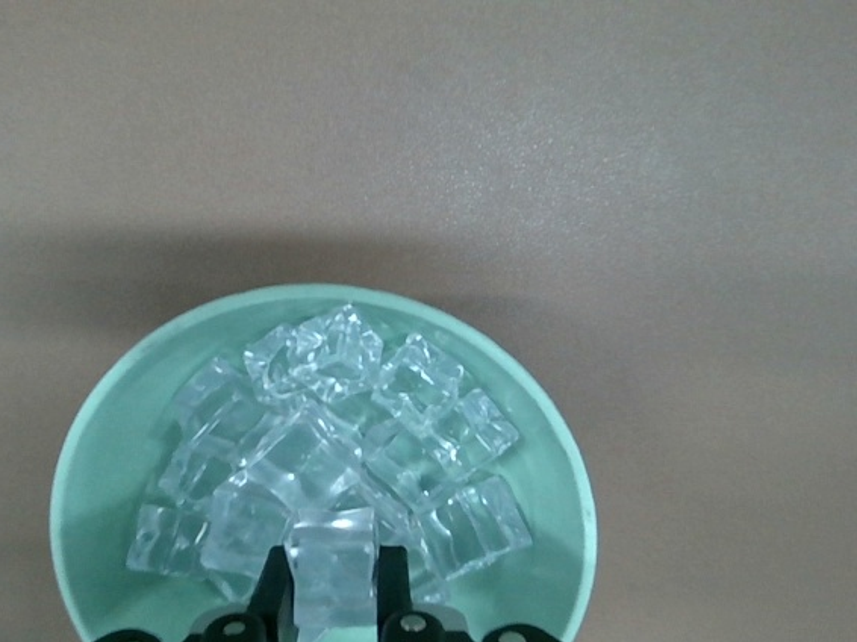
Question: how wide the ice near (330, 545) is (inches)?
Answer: about 0.8 in

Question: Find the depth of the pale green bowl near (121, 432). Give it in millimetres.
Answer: about 153 mm

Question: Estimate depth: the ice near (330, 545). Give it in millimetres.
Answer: about 147 mm

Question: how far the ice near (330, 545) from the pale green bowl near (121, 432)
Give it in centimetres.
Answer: about 6.2 cm

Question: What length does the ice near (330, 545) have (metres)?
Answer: about 0.028 m

